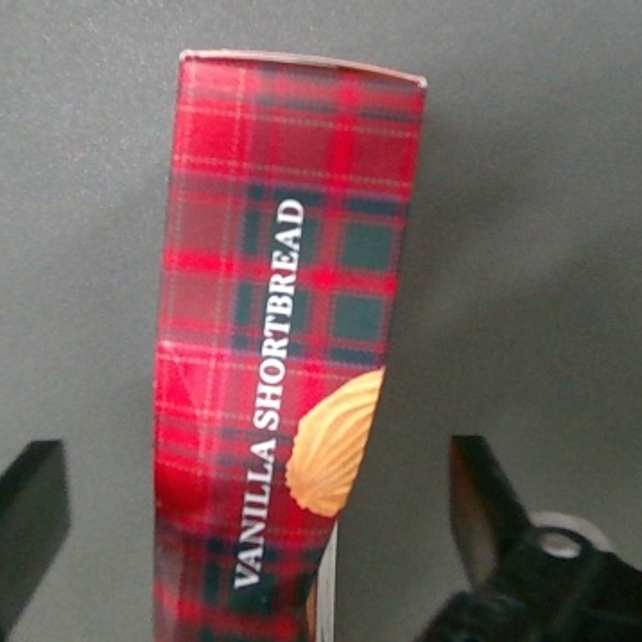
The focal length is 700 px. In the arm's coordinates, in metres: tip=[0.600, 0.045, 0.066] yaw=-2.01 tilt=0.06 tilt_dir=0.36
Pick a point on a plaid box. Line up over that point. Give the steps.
Plaid box: pixel (282, 323)
Spot straight below the gripper: (252, 445)
Gap right in the image ≈ 0.010 m
Gap up in the image ≈ 0.041 m
Image right, in the arm's axes = (cos(yaw), sin(yaw)) = (cos(-2.01), sin(-2.01)) = (-0.425, -0.905)
Image up, in the arm's axes = (-sin(yaw), cos(yaw)) = (0.905, -0.425)
Move = gap right * image right + gap up * image up = 0.010 * (-0.425, -0.905) + 0.041 * (0.905, -0.425) = (0.033, -0.026) m
Goal = tip + move = (0.600, 0.045) + (0.033, -0.026) = (0.633, 0.019) m
Distance to move = sqrt(0.033^2 + (-0.026)^2) = 0.042 m
Lined up before moving (within 0.02 m)? 0.042 >= 0.02, so no
